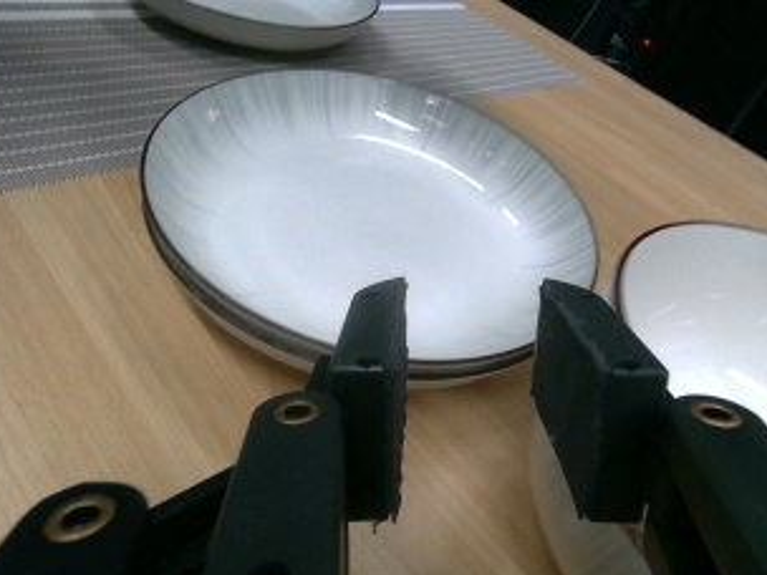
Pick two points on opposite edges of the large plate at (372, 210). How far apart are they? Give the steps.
True size: about 16.9 cm
Edges: (143, 193), (597, 261)
Apparent size = sqrt((597 - 143)^2 + (261 - 193)^2) = 459 px
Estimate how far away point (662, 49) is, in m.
1.849
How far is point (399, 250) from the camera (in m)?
0.241
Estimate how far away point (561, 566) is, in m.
0.145
